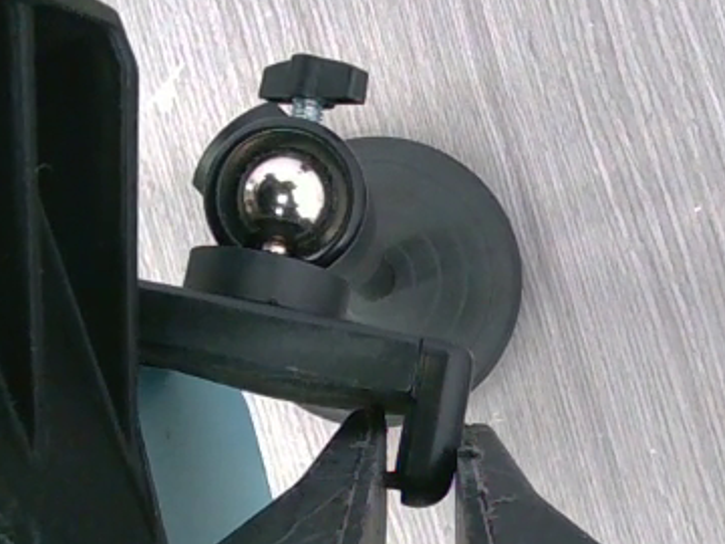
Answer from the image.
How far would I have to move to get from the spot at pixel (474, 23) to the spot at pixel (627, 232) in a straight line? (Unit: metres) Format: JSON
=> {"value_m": 0.104}
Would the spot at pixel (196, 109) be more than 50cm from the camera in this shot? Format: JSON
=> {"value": false}
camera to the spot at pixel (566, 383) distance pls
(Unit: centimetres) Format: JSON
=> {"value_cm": 33.7}
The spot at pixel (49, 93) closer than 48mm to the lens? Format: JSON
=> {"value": false}
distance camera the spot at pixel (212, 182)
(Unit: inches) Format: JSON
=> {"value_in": 6.1}
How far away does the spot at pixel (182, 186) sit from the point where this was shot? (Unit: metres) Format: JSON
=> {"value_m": 0.361}
